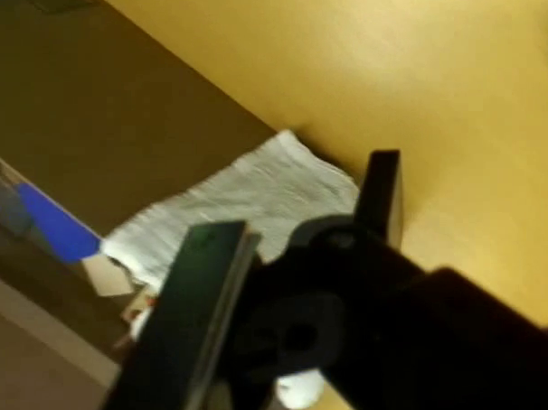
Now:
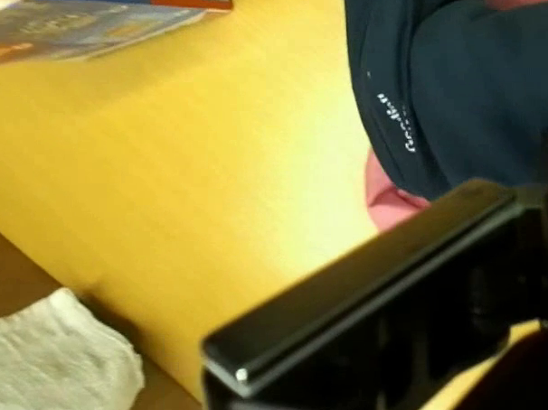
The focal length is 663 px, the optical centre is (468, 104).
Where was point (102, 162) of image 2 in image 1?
[306, 22]
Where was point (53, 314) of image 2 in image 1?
[283, 151]
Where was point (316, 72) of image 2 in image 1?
out of view
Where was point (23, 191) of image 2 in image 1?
[228, 45]
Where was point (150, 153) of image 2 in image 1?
[352, 15]
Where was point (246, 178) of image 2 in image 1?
[443, 40]
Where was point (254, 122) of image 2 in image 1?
out of view
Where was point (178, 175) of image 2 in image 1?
[378, 36]
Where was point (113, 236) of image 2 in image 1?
[315, 86]
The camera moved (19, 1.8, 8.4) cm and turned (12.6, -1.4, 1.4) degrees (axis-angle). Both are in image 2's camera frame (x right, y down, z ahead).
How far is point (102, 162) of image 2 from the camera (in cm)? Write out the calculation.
Match in image 1: (306, 22)
Lens distortion: small
Corrected for the turn = (306, 22) rotated by (-12.6, 1.4, -1.4) degrees = (323, 172)
Disparity in x = 323 - 102 = 221 px
Pixels from centre = 323 - 468 = -145 px
Depth = (focal length × move right - pixels from centre × move ahead) / disparity = (663 × 19 - (-145) × 8.4) / 221 = (12597 - (-1218)) / 221 = 13815 / 221 = 62.5 cm
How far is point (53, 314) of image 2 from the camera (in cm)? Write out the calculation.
Match in image 1: (283, 151)
Lens distortion: small
Corrected for the turn = (283, 151) rotated by (-12.6, 1.4, -1.4) degrees = (296, 306)
Disparity in x = 296 - 53 = 243 px
Pixels from centre = 296 - 468 = -172 px
Depth = (focal length × move right - pixels from centre × move ahead) / disparity = (663 × 19 - (-172) × 8.4) / 243 = (12597 - (-1444.8)) / 243 = 14041.8 / 243 = 57.8 cm
